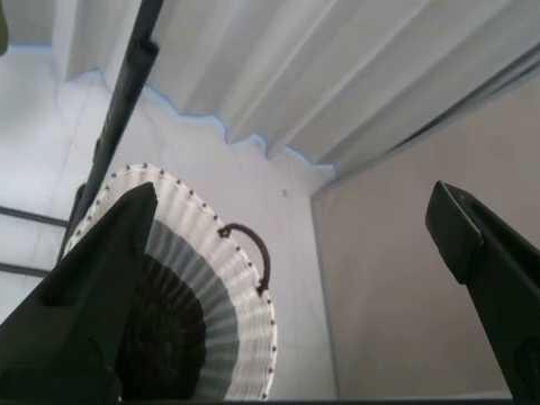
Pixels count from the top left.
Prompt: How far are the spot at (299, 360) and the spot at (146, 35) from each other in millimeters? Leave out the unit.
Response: 1080

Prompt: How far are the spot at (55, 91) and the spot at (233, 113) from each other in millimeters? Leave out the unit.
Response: 576

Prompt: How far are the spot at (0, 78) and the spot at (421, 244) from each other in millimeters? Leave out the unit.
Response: 1320

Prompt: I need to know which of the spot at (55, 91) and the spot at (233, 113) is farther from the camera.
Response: spot at (233, 113)

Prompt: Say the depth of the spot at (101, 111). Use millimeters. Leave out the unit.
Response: 1151

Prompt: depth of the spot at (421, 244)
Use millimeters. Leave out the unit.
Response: 1089

